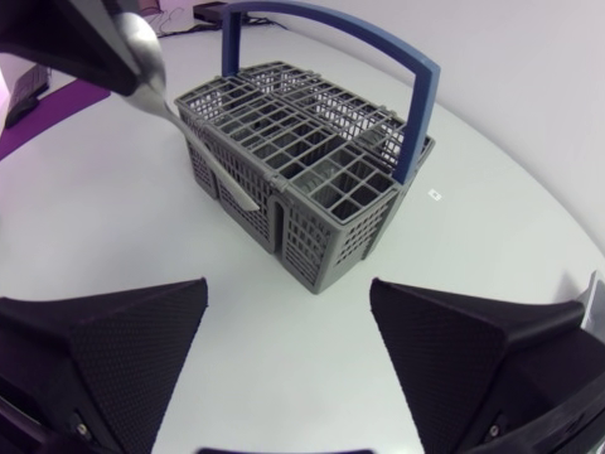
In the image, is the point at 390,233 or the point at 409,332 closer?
the point at 409,332

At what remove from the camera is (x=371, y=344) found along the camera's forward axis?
0.25 meters

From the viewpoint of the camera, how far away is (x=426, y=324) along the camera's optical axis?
0.221 ft

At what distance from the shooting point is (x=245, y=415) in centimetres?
20.0

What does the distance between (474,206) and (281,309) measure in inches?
12.07

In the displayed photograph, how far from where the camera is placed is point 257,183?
221mm

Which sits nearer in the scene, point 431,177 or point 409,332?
point 409,332

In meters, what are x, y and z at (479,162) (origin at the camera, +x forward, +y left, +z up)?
(0.427, -0.314, 0.110)

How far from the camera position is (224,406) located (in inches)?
7.98

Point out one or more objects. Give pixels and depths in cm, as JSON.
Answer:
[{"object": "spoon", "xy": [140, 57], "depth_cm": 7.0}]

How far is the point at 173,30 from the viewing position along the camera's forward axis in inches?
29.89

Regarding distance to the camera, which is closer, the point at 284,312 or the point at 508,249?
the point at 284,312

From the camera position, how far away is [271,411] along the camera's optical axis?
20.5 centimetres

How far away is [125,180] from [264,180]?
0.25 m

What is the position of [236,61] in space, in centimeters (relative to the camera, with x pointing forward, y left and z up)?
(26.6, 7.0, 17.8)

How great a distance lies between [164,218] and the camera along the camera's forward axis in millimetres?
308

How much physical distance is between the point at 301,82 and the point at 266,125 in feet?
0.27

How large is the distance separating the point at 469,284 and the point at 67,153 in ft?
2.10
